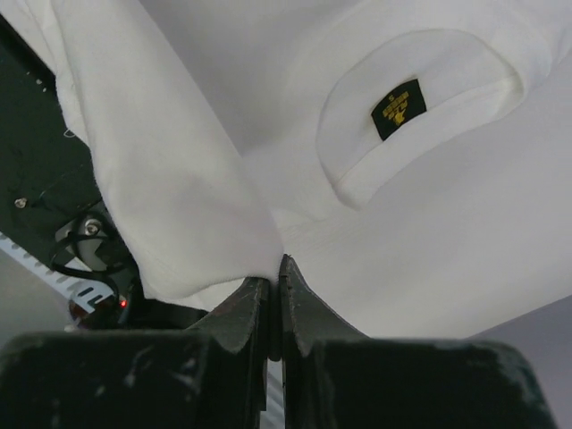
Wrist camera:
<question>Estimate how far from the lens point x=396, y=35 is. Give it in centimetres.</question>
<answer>22.3 cm</answer>
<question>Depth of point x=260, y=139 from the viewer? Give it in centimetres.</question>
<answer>25.4 cm</answer>
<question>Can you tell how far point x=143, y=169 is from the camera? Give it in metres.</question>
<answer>0.160 m</answer>
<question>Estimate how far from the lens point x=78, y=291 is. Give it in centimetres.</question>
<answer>31.3 cm</answer>
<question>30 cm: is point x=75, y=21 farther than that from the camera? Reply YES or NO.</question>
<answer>NO</answer>
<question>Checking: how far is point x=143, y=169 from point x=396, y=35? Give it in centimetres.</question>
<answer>17.7 cm</answer>
